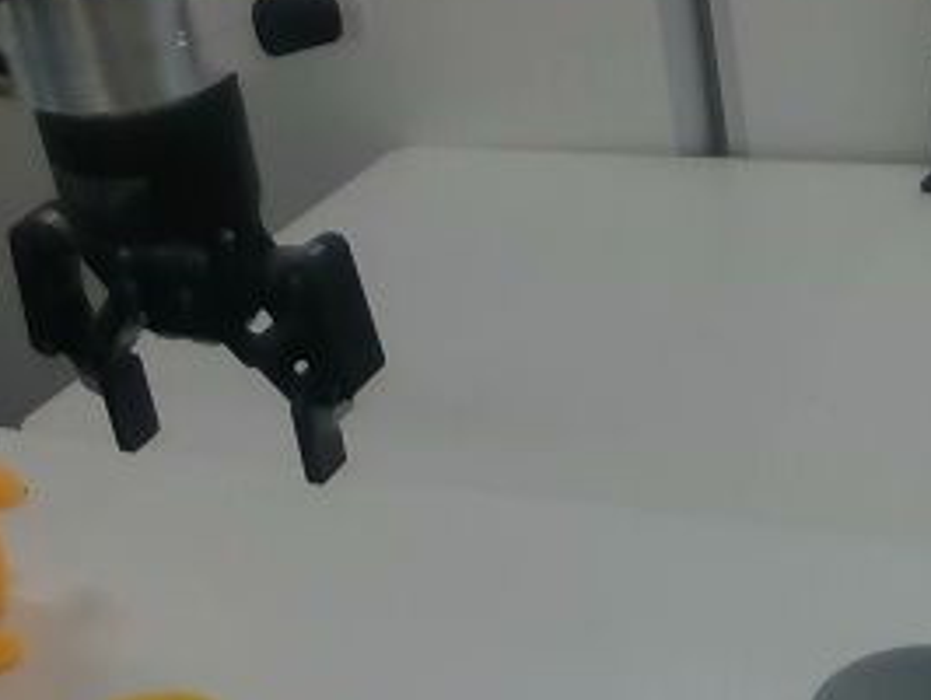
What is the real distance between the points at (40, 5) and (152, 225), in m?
0.089
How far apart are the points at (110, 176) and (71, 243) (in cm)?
8.0
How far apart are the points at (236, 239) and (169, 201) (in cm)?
3.2
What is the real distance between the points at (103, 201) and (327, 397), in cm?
11.3
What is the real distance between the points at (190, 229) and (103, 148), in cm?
4.3
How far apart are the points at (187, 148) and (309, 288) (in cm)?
6.7
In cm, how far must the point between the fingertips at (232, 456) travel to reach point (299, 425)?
5.5
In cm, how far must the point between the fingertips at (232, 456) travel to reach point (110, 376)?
5.9
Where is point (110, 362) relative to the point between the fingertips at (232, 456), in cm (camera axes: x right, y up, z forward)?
-4.6, 3.7, -1.9
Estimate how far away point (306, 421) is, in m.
0.844
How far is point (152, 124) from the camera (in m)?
0.771
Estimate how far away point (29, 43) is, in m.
0.740
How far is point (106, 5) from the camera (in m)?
0.728
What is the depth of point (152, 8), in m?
0.735
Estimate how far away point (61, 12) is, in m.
0.728
